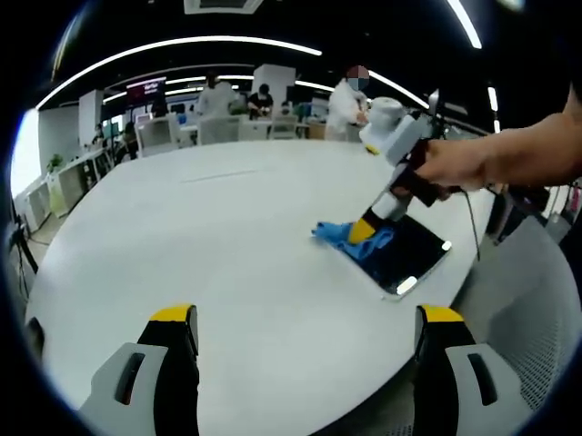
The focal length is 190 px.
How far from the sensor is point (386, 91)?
4.304 metres

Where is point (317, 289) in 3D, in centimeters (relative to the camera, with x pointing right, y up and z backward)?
(2.1, -8.1, -22.1)

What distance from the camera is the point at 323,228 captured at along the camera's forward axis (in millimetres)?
286

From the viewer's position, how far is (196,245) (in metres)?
0.263

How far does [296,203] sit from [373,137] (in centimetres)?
23.5

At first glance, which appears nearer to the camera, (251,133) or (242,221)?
(242,221)

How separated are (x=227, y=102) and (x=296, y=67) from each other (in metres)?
3.798

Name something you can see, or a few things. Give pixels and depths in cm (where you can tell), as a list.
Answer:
- dark rectangular mirror (407, 262)
- blue cleaning cloth (338, 234): 27.9 cm
- round white table (227, 236): 29.0 cm
- grey mesh chair (536, 300)

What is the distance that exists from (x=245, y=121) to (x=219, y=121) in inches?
45.25

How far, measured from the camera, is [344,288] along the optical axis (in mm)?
224

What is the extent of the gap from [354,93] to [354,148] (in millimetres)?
650

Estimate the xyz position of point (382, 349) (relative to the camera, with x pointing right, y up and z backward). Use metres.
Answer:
(0.084, -0.130, -0.152)

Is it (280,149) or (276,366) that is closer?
(276,366)

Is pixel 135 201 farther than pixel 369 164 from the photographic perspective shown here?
No

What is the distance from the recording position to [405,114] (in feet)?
0.593

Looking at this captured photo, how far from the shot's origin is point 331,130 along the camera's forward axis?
1.567m

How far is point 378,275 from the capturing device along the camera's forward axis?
0.240m

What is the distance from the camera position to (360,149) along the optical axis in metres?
1.239
